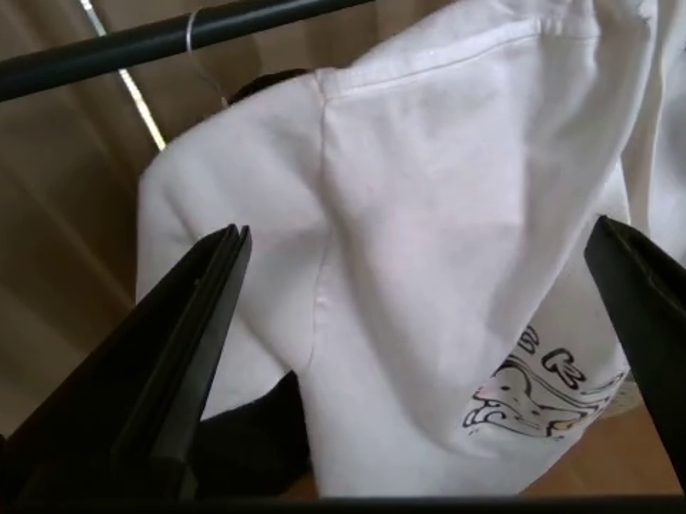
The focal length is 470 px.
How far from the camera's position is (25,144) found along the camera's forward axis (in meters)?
0.685

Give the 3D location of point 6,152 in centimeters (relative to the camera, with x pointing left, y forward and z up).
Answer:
(46.2, 67.9, 14.5)

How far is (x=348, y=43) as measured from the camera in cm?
76.3

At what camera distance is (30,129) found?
673 millimetres

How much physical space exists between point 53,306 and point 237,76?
0.549 meters

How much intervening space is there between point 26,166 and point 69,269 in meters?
0.217

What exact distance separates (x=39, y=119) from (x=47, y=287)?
0.332 metres

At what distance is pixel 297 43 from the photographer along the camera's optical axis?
73.5cm

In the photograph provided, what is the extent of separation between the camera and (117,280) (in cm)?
92.9

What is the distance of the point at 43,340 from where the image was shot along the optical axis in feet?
3.112

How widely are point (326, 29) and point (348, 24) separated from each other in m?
0.036

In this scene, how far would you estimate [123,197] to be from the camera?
813mm

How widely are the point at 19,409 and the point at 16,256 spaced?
17.32 inches

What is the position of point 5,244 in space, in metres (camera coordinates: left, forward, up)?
(0.529, 0.773, 0.019)

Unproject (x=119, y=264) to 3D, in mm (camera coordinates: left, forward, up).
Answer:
(416, 903, -15)

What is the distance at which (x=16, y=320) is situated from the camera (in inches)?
34.91

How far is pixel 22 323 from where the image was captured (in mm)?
897

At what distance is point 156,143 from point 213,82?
13.6cm
